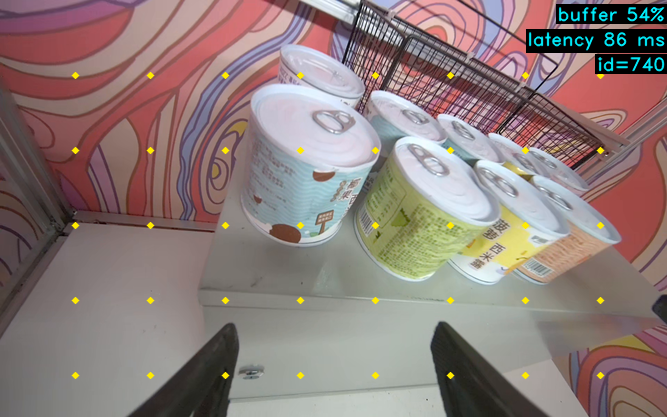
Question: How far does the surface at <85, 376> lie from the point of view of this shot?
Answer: 31.7 centimeters

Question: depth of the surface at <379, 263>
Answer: 16.3 centimeters

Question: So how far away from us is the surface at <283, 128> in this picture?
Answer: 11.4 centimeters

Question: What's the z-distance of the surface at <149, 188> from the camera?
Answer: 46.6 centimeters

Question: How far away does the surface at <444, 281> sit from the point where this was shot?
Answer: 17.8 centimeters

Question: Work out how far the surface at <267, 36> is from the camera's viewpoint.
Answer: 34.2 centimeters

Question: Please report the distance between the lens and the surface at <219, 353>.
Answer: 8.0 centimeters

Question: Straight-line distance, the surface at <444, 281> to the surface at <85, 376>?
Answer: 47.5 centimeters

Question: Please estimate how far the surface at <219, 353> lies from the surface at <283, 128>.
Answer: 9.0 centimeters

